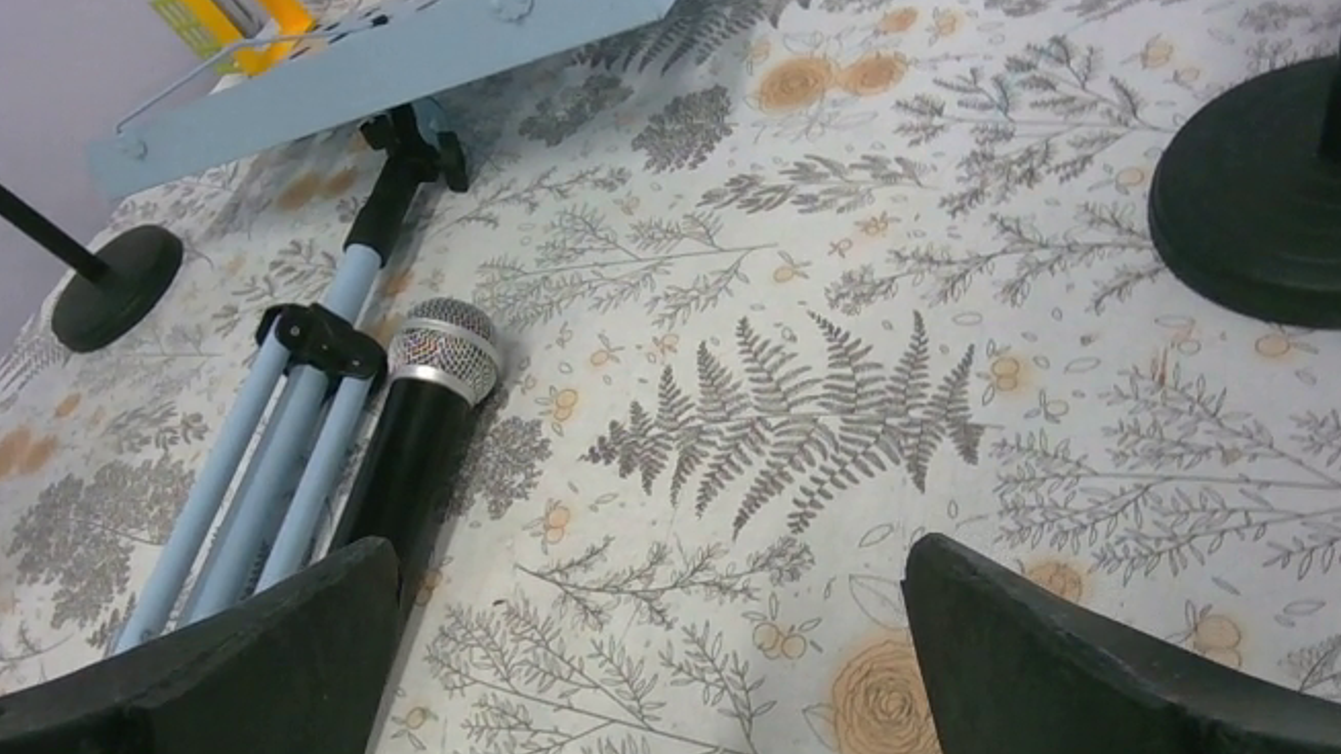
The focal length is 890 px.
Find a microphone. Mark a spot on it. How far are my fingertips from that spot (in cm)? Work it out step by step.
Where the fingertips would meet: at (651, 556), depth ≈ 14.9 cm
Microphone: at (445, 363), depth ≈ 37.9 cm
Ahead = object depth − fingertip depth = 37.9 − 14.9 = 23.0 cm
Right of the fingertips ≈ -8.9 cm
Down from the fingertips ≈ -5.4 cm
Distance = √(ahead² + right² + down²) = √(23.0² + (-8.9)² + (-5.4)²) = 25.2 cm
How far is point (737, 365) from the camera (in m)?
0.361
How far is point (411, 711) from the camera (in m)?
0.338
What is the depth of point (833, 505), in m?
0.309
